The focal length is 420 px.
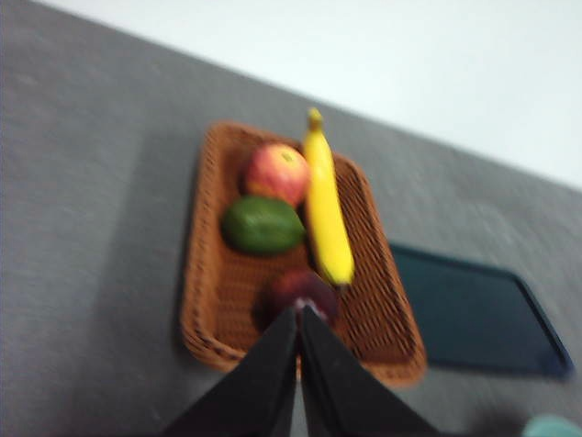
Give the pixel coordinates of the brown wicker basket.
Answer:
[209,301]

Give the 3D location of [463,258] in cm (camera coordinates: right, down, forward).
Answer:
(24.1, 5.6, 58.1)

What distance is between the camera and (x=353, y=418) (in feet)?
0.229

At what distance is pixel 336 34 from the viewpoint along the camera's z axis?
696 millimetres

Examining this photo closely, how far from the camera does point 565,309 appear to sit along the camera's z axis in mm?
593

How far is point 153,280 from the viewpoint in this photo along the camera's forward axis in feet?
1.177

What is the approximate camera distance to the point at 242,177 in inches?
17.63

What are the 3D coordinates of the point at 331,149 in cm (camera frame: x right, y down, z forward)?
(6.4, -10.9, 65.1)

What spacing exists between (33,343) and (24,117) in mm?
258

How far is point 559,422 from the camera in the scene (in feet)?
1.164

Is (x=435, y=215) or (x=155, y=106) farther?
(x=435, y=215)

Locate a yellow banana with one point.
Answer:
[328, 208]

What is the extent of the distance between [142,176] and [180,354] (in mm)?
203

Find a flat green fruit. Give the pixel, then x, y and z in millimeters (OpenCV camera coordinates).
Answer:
(263, 224), at (-25, 5, 379)

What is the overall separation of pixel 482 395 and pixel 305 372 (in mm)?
383

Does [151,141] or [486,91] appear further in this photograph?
[486,91]

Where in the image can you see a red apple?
[276,173]

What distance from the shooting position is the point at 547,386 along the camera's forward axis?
1.521 feet

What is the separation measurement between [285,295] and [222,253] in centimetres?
9.0

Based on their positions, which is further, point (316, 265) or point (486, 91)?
point (486, 91)

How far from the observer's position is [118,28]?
2.127 feet

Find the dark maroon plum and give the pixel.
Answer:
(304, 292)
